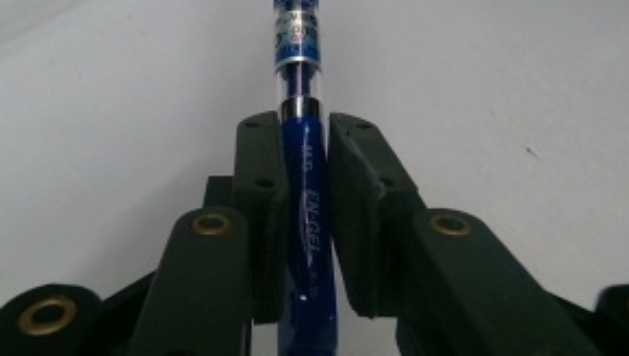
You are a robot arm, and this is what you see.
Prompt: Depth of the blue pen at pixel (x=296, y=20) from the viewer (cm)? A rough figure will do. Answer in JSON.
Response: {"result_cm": 10}

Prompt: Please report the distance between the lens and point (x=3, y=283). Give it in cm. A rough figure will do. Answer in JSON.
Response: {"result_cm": 12}

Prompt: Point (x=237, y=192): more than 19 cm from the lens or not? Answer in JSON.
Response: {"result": false}

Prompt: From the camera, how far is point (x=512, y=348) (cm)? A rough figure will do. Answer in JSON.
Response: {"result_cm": 5}

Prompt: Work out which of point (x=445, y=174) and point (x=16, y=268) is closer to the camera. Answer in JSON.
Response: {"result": "point (x=16, y=268)"}

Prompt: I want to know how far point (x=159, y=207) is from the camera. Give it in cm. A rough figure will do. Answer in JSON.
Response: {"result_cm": 13}

